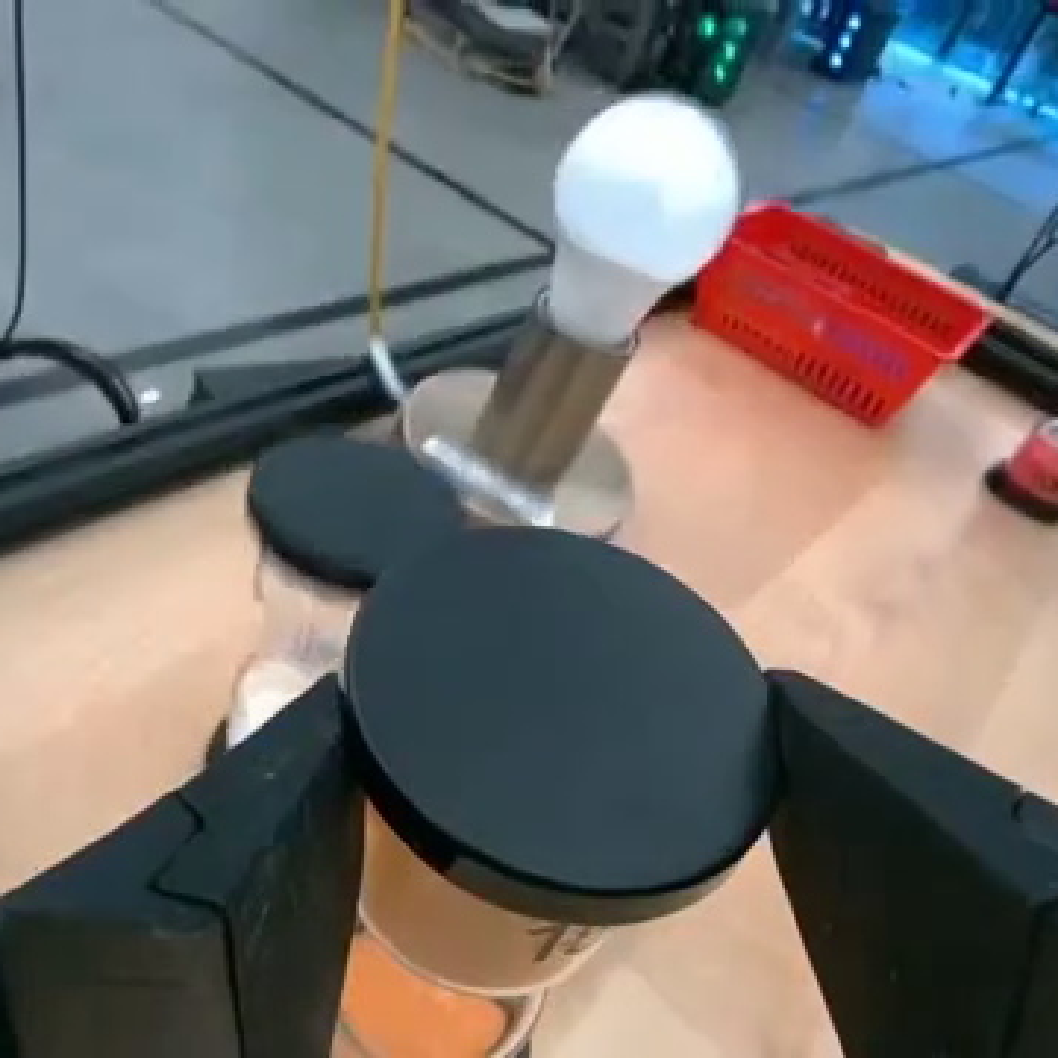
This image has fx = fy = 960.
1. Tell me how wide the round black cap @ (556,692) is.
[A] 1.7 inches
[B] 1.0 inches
[A] 1.7 inches
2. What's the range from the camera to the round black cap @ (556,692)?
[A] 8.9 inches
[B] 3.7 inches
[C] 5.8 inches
[B] 3.7 inches
